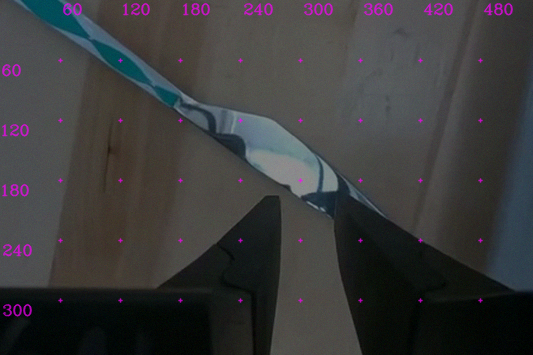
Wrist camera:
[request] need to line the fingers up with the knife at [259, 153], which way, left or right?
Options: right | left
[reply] left
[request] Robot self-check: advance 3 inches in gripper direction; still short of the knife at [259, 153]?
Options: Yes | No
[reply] No
